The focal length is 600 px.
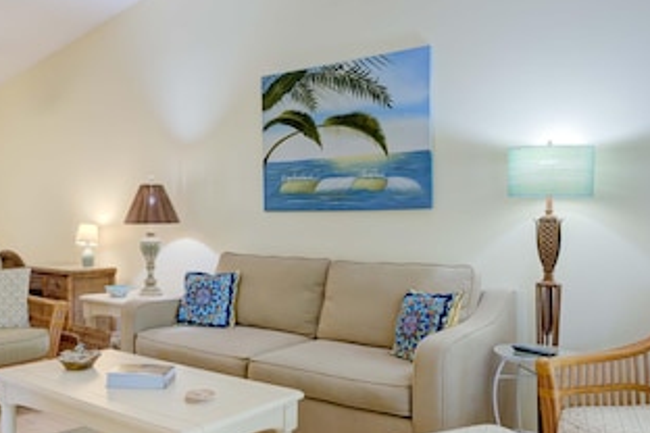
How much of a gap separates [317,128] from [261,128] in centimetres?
47

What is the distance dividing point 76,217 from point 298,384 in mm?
3347

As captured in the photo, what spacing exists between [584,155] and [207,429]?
1992mm

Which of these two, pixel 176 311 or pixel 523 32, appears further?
pixel 176 311

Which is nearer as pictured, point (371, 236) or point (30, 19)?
point (371, 236)

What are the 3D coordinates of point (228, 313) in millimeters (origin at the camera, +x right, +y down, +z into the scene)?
(-614, 602, 3680)

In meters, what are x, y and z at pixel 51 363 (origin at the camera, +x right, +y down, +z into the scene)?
(-1.31, 0.70, 2.74)

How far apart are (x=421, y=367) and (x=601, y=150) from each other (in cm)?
138

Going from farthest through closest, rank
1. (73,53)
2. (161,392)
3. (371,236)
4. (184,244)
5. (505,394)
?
(73,53) → (184,244) → (371,236) → (505,394) → (161,392)

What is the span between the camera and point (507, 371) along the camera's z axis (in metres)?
3.00

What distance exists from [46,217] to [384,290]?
12.4 feet

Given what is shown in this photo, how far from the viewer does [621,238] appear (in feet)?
9.71

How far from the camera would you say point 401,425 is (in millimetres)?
2573

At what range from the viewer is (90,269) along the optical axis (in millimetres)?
4656

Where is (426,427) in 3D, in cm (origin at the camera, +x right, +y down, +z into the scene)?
(40, 87, 250)

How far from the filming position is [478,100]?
130 inches

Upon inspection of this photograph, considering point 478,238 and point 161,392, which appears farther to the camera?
point 478,238

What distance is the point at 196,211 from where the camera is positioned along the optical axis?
443cm

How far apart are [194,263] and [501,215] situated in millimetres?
2254

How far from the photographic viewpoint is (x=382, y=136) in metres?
3.57

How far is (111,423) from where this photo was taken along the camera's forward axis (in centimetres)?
214

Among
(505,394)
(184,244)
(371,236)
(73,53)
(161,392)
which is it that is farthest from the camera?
(73,53)

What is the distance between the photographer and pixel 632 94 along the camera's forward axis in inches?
115
